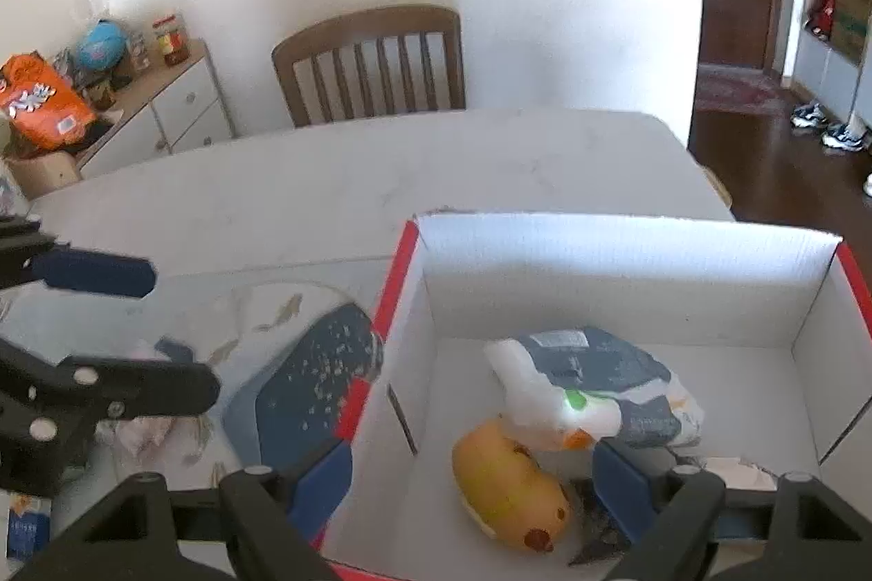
Which has the lower depth value, the yellow plush toy near <507, 497> or the sideboard near <161, 110>? That would be the yellow plush toy.
